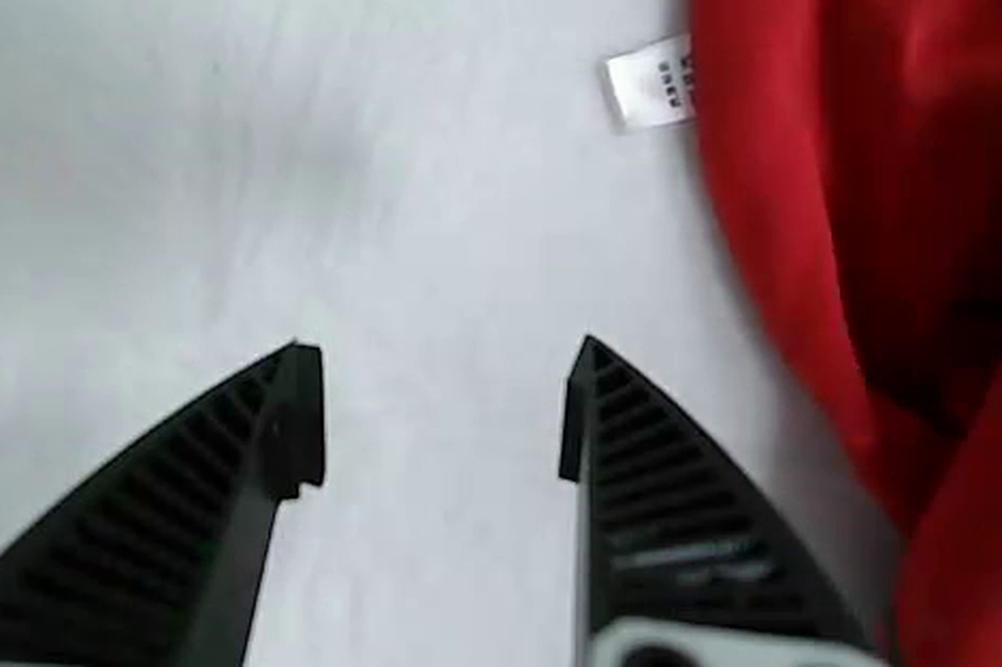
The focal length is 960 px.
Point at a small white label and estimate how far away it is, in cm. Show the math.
Position in the image: (653, 84)
Opposite edges: (606, 91), (690, 77)
Apparent span = sqrt((690 - 606)^2 + (91 - 77)^2) = 85 px
Physical span ≈ 1.6 cm
Depth = focal length * physical span / apparent span = 960 * 1.6 / 85 = 18.1 cm
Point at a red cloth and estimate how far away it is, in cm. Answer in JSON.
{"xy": [883, 41], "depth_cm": 18.0}
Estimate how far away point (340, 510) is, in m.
0.18
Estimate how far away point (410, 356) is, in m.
0.18
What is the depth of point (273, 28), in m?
0.18
